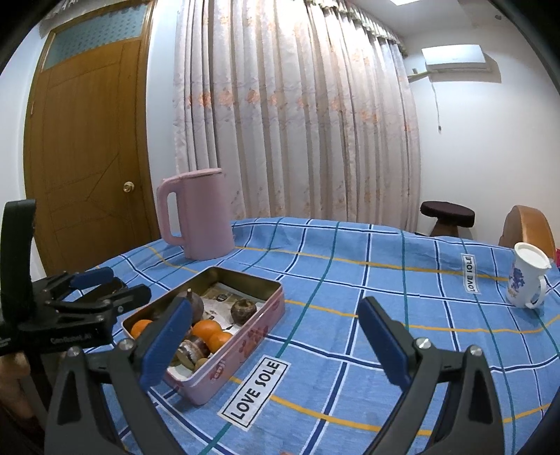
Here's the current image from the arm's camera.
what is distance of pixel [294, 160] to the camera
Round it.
About 131 cm.
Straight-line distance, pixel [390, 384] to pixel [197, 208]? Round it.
About 49 cm.
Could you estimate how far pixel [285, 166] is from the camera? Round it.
About 133 cm.
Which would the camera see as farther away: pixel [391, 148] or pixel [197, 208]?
Pixel [391, 148].
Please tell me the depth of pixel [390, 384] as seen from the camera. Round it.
About 16 cm.
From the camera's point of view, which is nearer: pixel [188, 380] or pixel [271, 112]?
Pixel [188, 380].
